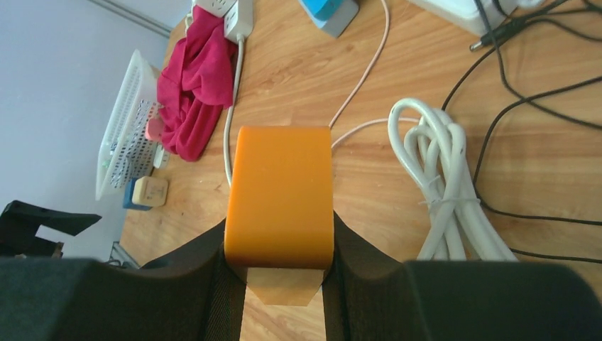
Q1. Where along the depth axis is the red cloth, counting from the camera? A rough figure will do. Say it as you would aloud.
A1. Fifty centimetres.

Q2. Please tell me how long the red cloth is. A rough figure will do. Say it as you would aloud.
A2. Twenty-four centimetres.

Q3. Can you tell how far the plug seen at [239, 15] is from the camera? A rough figure will do. Say it as you would aloud.
A3. Fifty-one centimetres.

